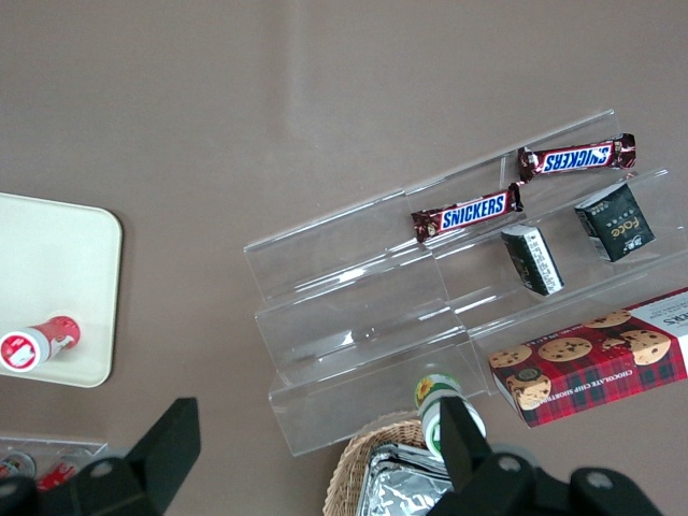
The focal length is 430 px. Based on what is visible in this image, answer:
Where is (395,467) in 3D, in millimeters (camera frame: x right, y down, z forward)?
(54, 260, 525)

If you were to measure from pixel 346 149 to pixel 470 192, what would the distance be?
17.2 centimetres

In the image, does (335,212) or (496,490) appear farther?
(335,212)

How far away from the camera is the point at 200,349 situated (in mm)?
594

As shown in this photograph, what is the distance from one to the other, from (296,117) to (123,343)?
0.389 metres

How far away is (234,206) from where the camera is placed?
568 mm

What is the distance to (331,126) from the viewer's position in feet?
1.824

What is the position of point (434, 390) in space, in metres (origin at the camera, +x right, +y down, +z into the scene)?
(0.076, 0.123, 0.385)

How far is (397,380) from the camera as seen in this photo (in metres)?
0.484

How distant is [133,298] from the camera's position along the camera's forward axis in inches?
23.06

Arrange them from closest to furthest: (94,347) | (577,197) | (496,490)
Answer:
(496,490) < (577,197) < (94,347)

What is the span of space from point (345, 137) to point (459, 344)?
0.297 m

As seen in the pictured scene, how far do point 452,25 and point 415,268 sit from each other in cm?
31.1

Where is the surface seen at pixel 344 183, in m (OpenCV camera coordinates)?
(-0.008, -0.094, 0.563)

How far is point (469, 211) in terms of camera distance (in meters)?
0.502

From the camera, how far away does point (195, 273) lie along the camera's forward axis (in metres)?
0.580

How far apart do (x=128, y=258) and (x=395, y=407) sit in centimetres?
40.1

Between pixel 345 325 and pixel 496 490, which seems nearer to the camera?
pixel 496 490

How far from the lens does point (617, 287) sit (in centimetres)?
52.6

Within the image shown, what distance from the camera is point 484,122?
0.554 metres

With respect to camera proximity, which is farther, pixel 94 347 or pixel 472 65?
pixel 94 347

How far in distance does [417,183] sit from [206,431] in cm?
46.5

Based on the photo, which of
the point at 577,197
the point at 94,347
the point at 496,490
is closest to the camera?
the point at 496,490
